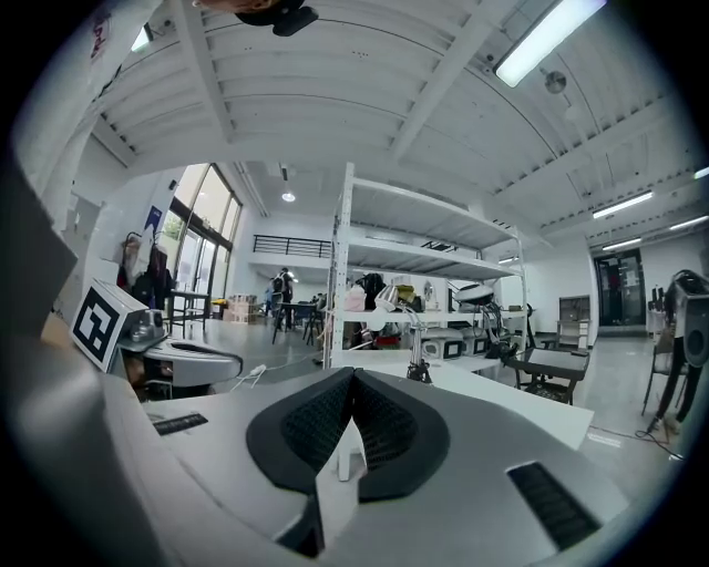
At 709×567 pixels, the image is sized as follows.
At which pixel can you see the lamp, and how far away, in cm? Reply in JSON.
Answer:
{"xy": [415, 339], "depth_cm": 51.7}

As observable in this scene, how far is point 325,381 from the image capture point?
0.088 m

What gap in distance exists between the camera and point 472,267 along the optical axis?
1252 mm

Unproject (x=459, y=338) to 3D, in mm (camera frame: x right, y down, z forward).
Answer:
(868, 460, 1217)

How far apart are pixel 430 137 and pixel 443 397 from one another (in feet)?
7.340

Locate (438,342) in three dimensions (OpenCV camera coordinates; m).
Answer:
(0.653, 0.468, 1.185)

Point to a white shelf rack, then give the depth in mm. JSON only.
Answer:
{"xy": [340, 276], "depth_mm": 861}

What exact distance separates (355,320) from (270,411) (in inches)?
31.86

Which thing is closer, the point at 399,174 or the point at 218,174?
the point at 399,174

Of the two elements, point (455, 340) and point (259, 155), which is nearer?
point (455, 340)

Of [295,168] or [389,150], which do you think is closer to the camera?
[389,150]

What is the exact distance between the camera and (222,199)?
442.5 centimetres

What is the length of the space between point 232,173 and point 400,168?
5434 millimetres

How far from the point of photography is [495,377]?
62.92 inches

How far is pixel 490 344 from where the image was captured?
1.329 meters

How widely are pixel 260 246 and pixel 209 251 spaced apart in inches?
90.08

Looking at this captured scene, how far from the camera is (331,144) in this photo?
151.7cm

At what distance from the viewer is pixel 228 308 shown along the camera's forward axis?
4469 millimetres

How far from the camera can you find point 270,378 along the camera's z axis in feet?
4.632
